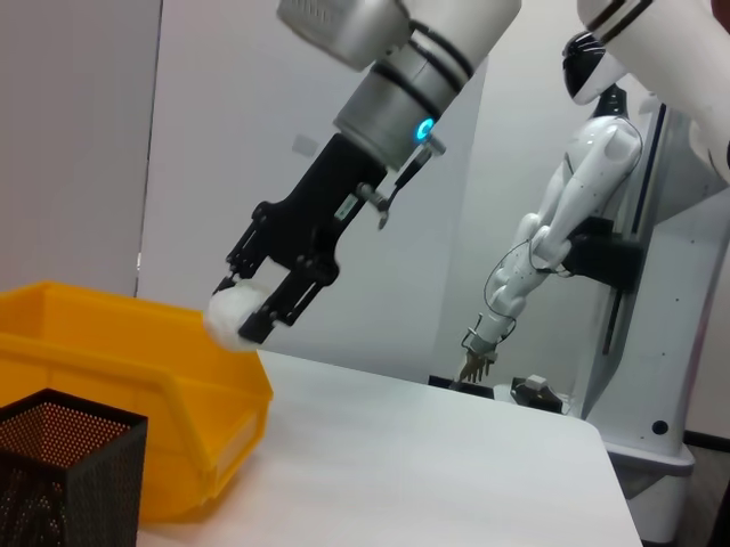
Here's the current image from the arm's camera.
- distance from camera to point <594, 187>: 184cm
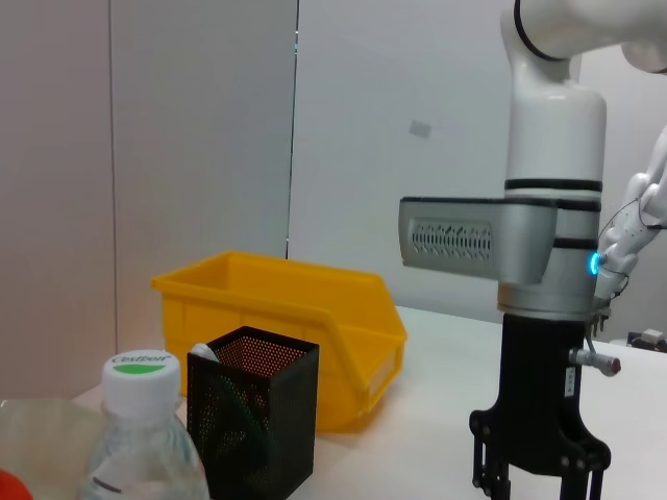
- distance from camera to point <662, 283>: 263cm
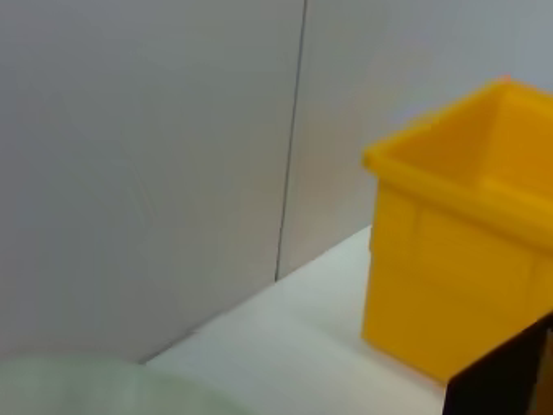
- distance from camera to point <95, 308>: 47cm
